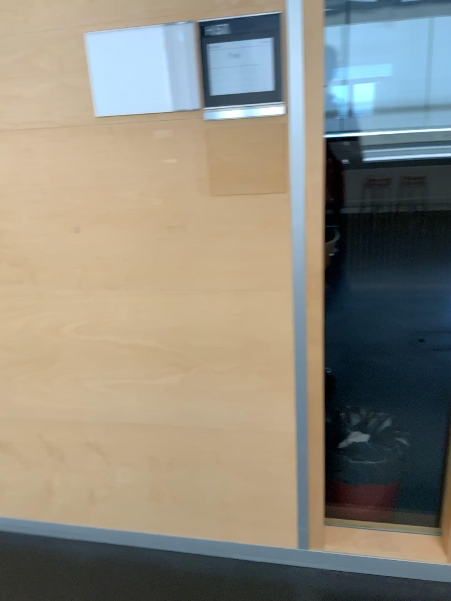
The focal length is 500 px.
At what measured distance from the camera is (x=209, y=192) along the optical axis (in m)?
1.43

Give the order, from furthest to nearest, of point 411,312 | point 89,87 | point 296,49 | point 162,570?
point 411,312 > point 162,570 > point 89,87 > point 296,49

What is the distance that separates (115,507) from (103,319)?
77cm

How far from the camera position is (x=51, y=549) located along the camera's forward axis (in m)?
1.97

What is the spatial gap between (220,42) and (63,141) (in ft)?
1.71

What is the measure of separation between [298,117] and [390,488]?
1.58m

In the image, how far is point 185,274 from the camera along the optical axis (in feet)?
5.01

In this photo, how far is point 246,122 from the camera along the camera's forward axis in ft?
4.39

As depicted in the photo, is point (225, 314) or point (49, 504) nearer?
point (225, 314)

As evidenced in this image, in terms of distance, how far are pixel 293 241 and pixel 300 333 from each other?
11.9 inches

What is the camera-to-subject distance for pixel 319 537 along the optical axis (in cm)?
185

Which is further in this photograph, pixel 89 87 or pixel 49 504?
pixel 49 504

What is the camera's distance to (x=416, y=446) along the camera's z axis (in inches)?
96.0

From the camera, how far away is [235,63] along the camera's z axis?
1.29 metres

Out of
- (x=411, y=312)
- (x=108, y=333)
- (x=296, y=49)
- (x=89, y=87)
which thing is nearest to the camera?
(x=296, y=49)

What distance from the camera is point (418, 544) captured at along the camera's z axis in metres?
1.80

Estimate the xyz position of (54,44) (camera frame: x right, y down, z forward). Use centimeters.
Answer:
(-46, -67, 136)

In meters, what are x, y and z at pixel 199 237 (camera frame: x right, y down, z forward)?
(-0.07, -0.17, 1.48)

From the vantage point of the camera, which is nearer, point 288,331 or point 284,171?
point 284,171

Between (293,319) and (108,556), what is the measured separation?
119 centimetres

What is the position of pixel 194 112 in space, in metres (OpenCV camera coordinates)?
(-0.08, -0.49, 1.35)

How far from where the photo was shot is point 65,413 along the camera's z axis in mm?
1783

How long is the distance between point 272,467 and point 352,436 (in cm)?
97
